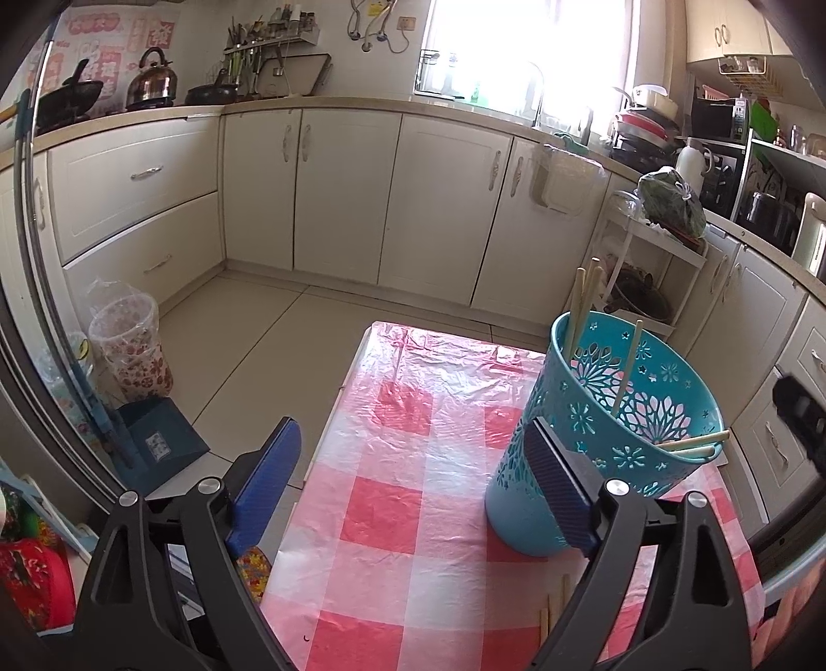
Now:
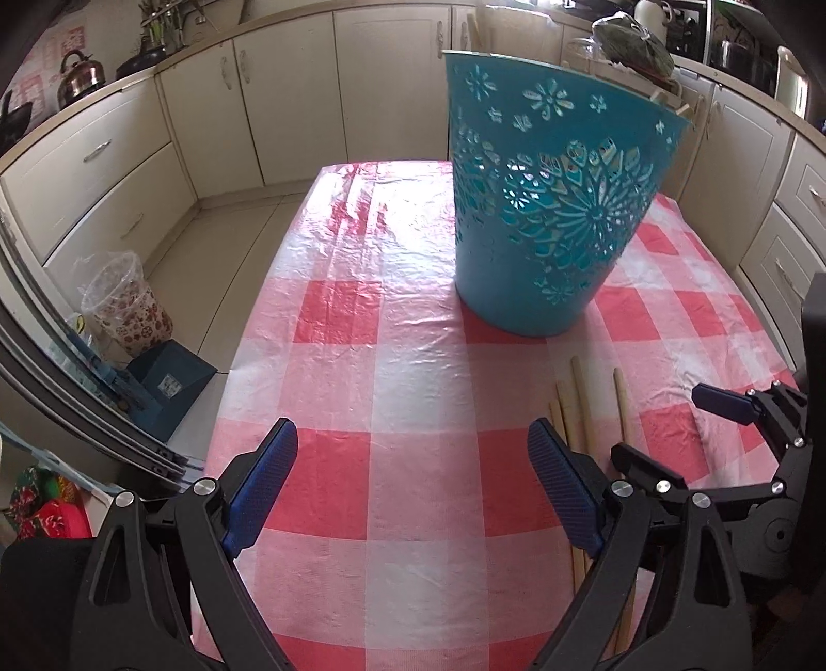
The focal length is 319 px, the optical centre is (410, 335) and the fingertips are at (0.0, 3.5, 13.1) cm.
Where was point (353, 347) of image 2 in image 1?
[393, 554]
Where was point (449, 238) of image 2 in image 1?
[484, 450]
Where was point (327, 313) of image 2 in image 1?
[371, 516]
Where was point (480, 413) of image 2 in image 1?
[488, 617]
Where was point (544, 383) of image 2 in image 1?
[540, 595]
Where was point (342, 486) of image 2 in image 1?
[376, 662]
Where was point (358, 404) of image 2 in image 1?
[394, 604]
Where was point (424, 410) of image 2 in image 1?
[445, 613]
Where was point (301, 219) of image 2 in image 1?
[350, 395]
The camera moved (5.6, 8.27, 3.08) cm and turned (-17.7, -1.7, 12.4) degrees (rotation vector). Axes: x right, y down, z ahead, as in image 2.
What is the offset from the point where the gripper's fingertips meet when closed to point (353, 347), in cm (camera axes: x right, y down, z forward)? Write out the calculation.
In image 1: (393, 554)
Lens distortion: too large to triangulate
Depth by eye: about 19.4 cm
Right of the camera = (x - centre x) * depth / focal length = (353 - 410) * 19.4 / 319 = -3.5 cm
Down from the camera = (y - centre y) * depth / focal length = (347 - 335) * 19.4 / 319 = 0.7 cm
From the fingertips = (right, down, depth) - fingertips = (-3.5, 0.7, 19.4) - (0.0, 3.5, 13.1) = (-3.5, -2.8, 6.3) cm
Between the fingers? no
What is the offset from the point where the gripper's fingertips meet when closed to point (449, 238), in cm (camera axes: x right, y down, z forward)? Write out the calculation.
In image 1: (484, 450)
Lens distortion: too large to triangulate
Depth by eye: about 26.1 cm
Right of the camera: about 3.3 cm
Down from the camera: about -8.2 cm
From the fingertips = (right, down, depth) - fingertips = (3.3, -8.2, 26.1) - (0.0, 3.5, 13.1) = (3.3, -11.7, 13.0) cm
Between the fingers? no
